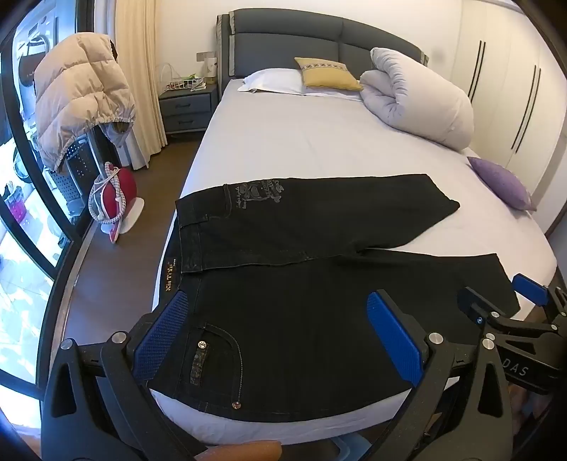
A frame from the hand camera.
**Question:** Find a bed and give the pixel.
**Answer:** (284, 149)

